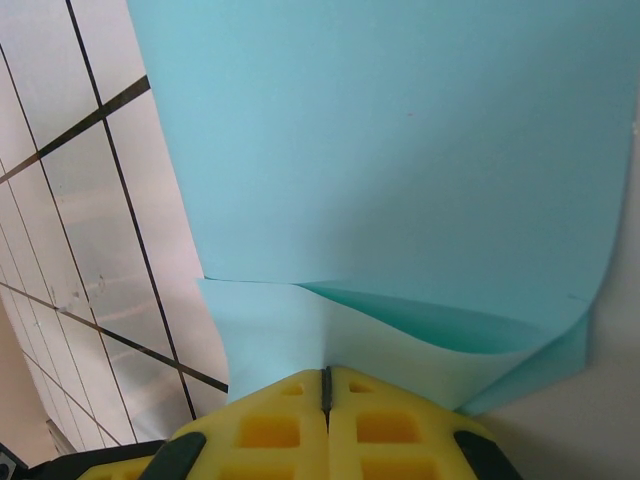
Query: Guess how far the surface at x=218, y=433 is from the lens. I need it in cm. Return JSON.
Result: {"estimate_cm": 6}
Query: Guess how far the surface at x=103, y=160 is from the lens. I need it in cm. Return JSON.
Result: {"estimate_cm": 15}
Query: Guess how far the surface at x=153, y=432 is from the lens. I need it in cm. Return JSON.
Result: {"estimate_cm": 21}
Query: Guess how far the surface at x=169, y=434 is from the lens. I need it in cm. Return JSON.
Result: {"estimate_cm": 20}
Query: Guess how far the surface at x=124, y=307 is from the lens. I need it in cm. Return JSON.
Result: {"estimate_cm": 19}
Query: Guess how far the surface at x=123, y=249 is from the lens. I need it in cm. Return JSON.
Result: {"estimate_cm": 16}
